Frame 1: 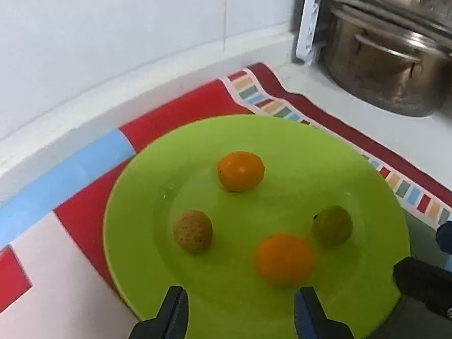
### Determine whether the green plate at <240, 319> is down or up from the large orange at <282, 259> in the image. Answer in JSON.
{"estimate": "down"}

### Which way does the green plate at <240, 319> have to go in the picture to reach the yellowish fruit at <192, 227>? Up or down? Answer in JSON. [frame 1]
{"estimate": "up"}

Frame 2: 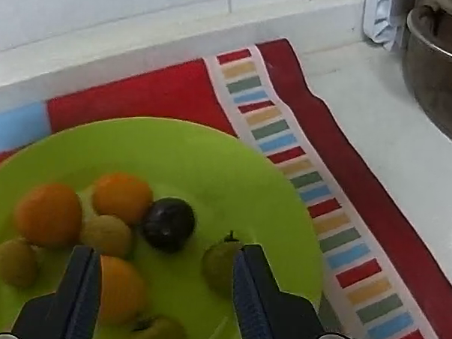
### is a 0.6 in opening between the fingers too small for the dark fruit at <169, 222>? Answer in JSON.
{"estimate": true}

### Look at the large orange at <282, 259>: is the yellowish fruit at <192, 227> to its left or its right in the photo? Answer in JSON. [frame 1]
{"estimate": "left"}

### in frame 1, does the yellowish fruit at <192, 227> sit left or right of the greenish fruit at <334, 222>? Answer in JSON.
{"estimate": "left"}

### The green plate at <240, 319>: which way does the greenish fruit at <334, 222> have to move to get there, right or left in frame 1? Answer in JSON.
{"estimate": "left"}

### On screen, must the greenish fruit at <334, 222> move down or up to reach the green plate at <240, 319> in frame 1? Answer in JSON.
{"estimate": "down"}

